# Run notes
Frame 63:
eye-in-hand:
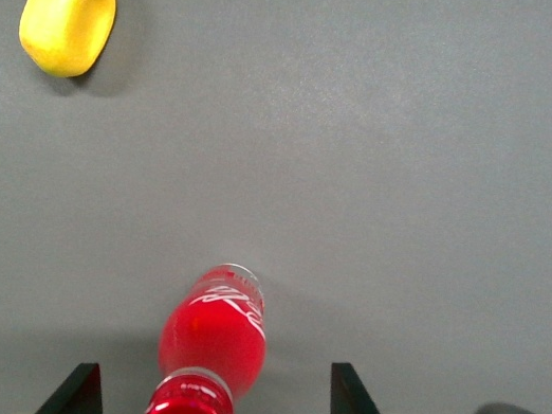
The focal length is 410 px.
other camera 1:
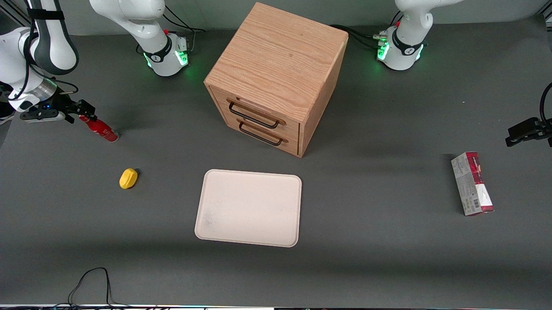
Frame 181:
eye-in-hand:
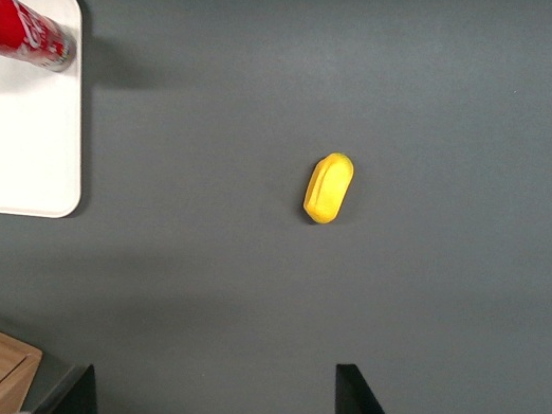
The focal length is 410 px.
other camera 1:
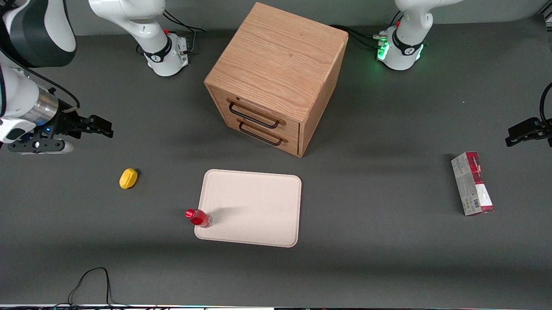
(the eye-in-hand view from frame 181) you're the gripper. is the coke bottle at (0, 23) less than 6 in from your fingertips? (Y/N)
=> N
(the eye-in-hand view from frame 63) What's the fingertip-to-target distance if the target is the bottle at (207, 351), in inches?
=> 0.4
